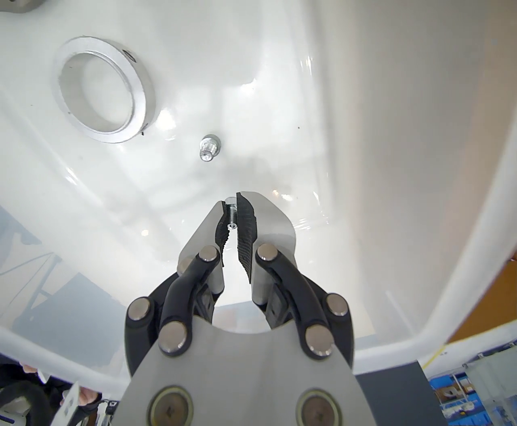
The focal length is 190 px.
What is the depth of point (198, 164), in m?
0.131
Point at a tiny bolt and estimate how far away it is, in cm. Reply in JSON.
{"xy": [233, 216], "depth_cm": 12.4}
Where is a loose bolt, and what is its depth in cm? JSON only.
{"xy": [210, 147], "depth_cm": 11.7}
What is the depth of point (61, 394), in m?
0.714
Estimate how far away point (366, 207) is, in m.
0.127
